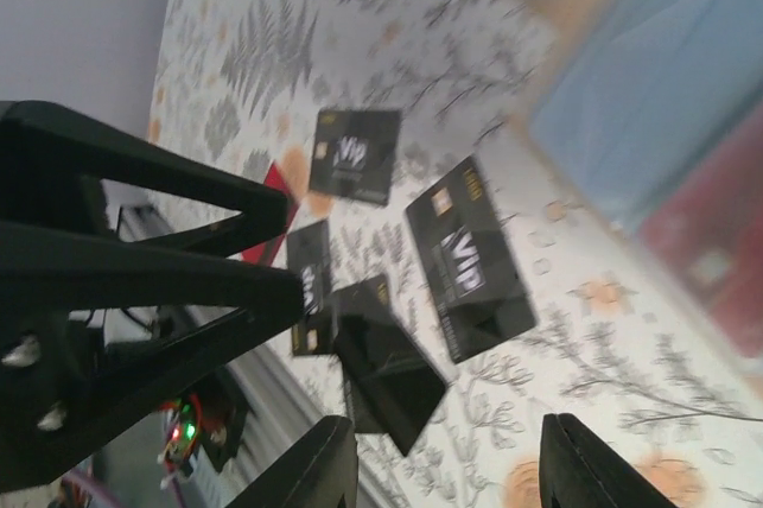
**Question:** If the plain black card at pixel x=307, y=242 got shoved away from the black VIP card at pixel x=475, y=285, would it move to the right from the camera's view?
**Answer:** no

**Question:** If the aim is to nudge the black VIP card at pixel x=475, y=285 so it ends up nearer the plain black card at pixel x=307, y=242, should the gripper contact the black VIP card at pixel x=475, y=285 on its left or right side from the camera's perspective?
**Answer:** right

